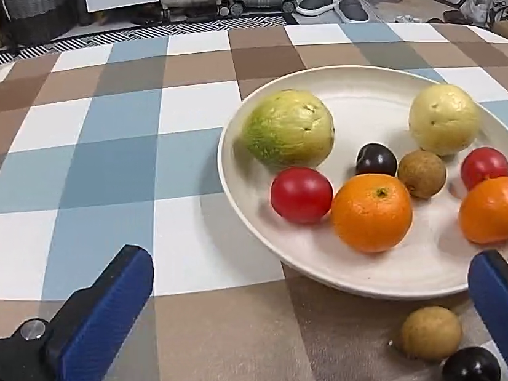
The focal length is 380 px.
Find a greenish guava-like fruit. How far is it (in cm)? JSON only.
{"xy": [288, 136], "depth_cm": 20.1}
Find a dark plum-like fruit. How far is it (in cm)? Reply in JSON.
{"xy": [472, 374], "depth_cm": 12.0}
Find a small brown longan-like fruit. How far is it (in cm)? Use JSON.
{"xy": [432, 333], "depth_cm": 13.6}
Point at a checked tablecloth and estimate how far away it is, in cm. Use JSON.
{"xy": [75, 148], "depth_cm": 23.9}
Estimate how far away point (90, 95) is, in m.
0.29
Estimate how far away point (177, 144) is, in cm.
25.2
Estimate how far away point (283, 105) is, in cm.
20.6
